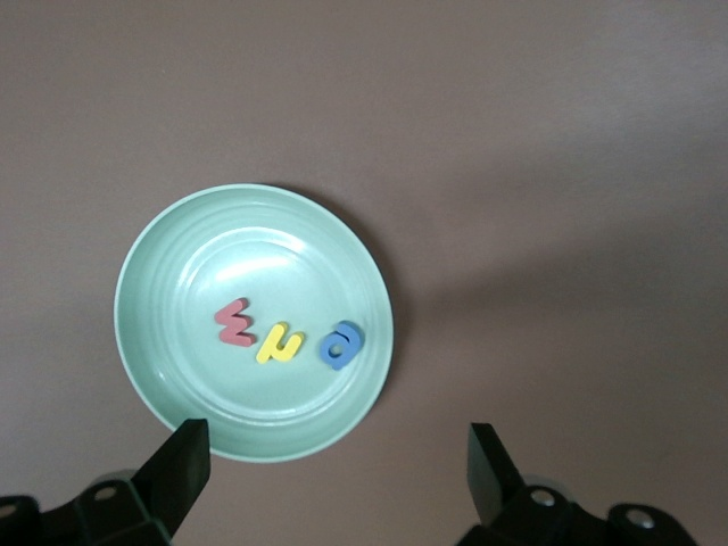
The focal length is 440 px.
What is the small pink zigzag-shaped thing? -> It is a pink toy letter that looks like an E, M or W.
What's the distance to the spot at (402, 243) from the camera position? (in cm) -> I'd say 31.3 centimeters.
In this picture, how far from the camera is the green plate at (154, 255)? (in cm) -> 31.4 centimeters from the camera.
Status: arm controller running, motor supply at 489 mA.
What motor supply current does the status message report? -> The status message reports a motor supply current of 489 mA.
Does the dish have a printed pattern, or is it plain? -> Plain and glossy
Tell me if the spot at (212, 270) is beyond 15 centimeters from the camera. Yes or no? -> Yes
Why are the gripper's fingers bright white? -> The gripper's fingers are actually black, not white.
